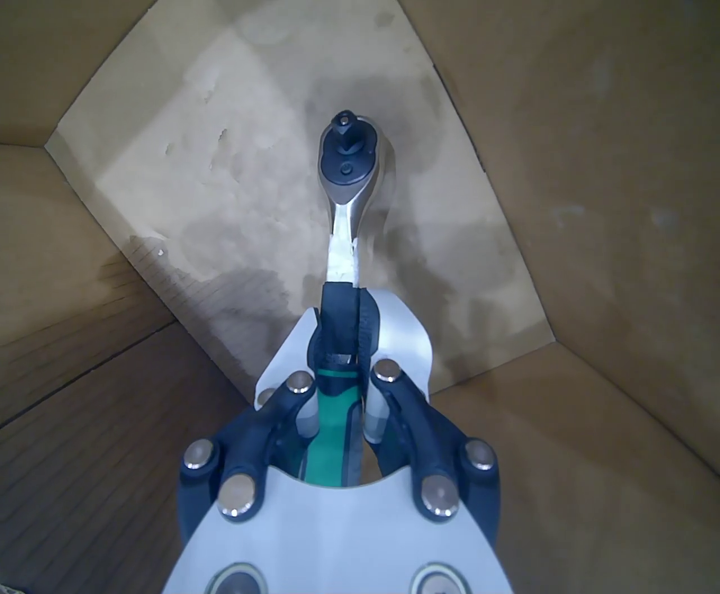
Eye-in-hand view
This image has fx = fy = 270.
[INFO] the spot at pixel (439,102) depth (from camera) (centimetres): 13.3
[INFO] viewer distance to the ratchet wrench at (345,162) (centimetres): 11.0
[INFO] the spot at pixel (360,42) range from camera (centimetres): 12.8
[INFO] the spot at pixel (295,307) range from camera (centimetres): 18.3
